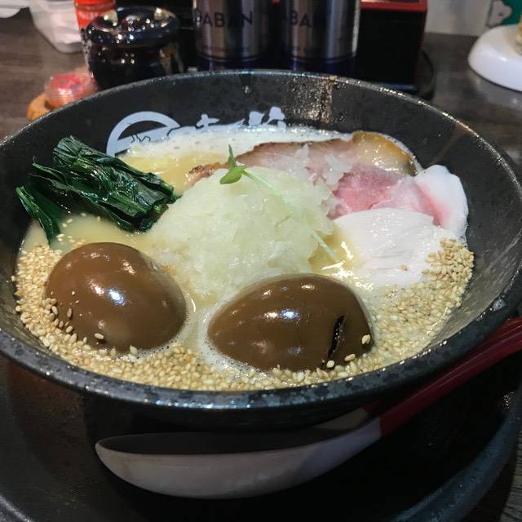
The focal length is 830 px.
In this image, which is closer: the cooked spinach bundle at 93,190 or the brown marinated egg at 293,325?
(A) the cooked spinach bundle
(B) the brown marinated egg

B

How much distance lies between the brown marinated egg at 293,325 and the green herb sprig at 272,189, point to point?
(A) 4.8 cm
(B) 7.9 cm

B

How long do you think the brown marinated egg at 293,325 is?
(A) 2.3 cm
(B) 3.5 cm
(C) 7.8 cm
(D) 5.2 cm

D

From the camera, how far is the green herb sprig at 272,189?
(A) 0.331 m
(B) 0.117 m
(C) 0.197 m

A

